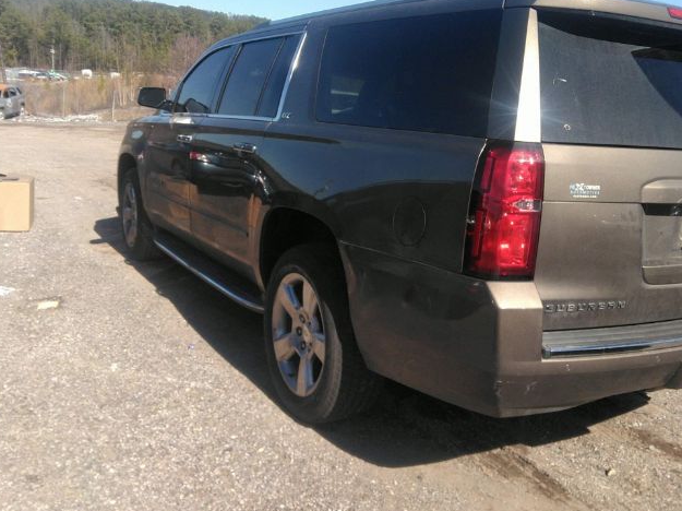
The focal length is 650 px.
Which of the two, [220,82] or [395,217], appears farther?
[220,82]

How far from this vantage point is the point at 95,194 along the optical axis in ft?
33.8

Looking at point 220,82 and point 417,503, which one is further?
point 220,82

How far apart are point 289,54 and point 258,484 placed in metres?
2.33

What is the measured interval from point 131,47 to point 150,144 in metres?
65.6

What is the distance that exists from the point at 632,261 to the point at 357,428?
1.61 meters

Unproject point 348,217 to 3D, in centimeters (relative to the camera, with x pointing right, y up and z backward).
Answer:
(3, 16, -278)

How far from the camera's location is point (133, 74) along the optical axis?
4021 cm

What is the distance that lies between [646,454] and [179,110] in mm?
4099

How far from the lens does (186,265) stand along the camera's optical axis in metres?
4.73

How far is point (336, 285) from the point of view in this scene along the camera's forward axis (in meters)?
2.99

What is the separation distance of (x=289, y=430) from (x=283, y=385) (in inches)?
11.1

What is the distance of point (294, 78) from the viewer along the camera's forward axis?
3.60m

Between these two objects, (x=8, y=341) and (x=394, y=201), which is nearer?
(x=394, y=201)

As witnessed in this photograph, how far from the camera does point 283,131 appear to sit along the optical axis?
344cm

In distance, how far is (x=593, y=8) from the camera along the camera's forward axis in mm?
2288

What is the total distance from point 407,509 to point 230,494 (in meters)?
0.72

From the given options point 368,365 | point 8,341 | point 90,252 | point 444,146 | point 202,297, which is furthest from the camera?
point 90,252

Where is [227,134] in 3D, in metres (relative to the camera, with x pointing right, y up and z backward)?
(-0.70, 0.75, -4.07)

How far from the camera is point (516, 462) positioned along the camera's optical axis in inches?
117

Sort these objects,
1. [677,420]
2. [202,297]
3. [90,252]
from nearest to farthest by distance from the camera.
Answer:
[677,420] < [202,297] < [90,252]

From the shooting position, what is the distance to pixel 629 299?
2376 mm

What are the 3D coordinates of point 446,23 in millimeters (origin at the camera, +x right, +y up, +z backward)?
(432, 945, -2603)
